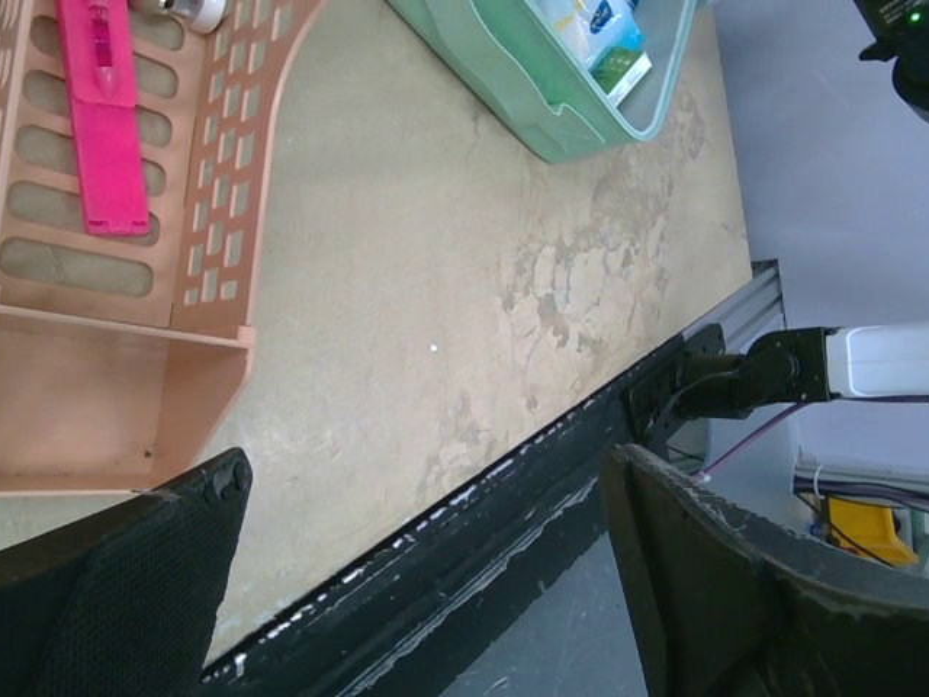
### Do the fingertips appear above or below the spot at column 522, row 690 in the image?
above

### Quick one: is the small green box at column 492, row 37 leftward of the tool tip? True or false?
false

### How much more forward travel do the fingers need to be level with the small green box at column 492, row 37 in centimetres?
~30.4 centimeters

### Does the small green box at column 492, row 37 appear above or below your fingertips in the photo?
above

